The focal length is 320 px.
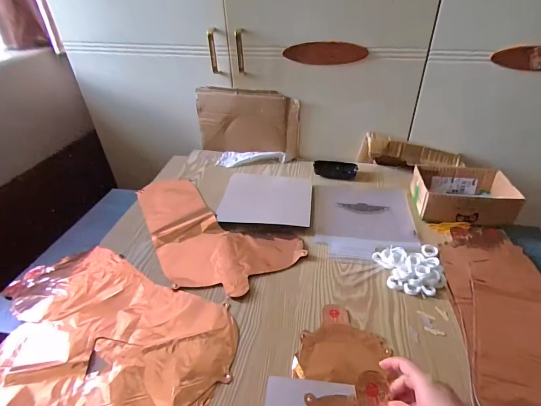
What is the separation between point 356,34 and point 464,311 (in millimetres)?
626

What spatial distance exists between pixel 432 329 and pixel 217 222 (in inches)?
17.13

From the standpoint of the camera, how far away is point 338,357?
43.9cm

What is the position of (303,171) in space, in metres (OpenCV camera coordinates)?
(0.091, -0.083, 0.853)

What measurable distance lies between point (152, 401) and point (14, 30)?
1.221m

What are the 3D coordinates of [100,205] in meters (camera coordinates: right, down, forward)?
(-0.426, 0.007, 0.822)

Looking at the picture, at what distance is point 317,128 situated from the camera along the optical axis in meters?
0.876

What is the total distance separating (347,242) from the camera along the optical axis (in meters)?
0.626

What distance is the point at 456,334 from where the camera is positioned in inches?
18.07

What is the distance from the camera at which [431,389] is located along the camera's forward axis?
325 mm

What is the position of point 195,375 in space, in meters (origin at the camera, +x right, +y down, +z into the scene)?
(-0.098, 0.228, 0.425)

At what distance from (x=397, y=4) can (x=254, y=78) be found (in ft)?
1.182

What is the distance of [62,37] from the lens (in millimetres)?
946

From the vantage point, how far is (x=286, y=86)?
2.701 ft

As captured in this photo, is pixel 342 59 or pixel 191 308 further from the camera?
pixel 342 59

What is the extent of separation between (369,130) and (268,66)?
0.314 meters

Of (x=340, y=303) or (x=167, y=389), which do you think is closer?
(x=167, y=389)

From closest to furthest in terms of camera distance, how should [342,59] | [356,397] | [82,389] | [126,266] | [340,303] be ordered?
[356,397]
[82,389]
[340,303]
[126,266]
[342,59]

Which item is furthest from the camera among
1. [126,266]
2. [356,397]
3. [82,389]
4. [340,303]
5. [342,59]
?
[342,59]

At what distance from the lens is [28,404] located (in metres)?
0.405

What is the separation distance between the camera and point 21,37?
1.076m

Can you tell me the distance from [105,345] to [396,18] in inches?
33.11

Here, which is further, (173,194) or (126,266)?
(173,194)
